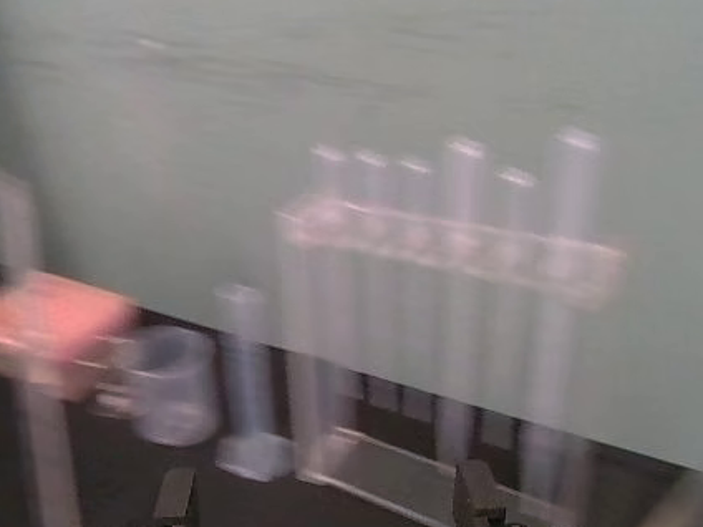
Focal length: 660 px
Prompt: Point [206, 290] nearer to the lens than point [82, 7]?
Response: No.

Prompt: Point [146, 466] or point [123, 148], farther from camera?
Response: Point [123, 148] is more distant.

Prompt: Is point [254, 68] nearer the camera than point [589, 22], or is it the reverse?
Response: Pretty sure it's point [589, 22].

